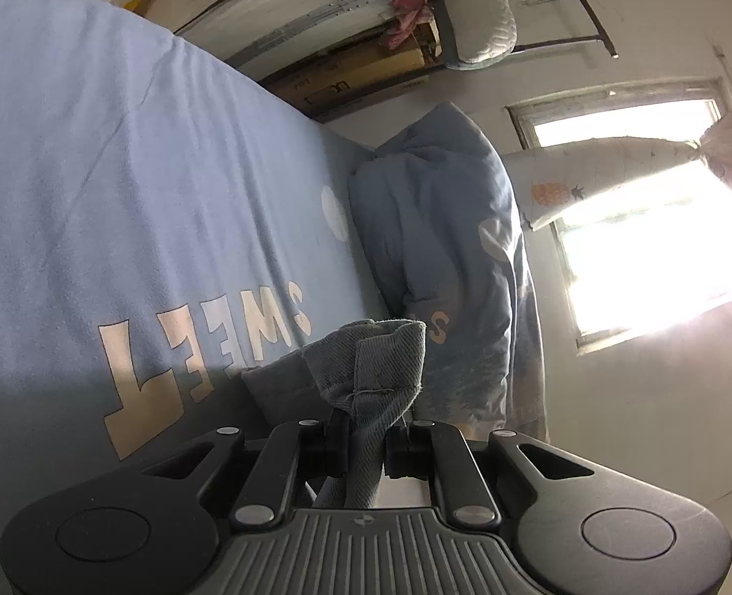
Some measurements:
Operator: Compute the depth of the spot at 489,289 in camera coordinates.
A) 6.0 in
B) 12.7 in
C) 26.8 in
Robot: C)
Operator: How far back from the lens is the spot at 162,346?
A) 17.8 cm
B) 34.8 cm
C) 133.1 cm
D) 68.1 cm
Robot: A)
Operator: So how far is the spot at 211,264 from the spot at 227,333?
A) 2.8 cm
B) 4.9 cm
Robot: B)
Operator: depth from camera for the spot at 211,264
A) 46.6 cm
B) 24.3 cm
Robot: B)
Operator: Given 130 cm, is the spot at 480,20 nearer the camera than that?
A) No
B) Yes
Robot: B)
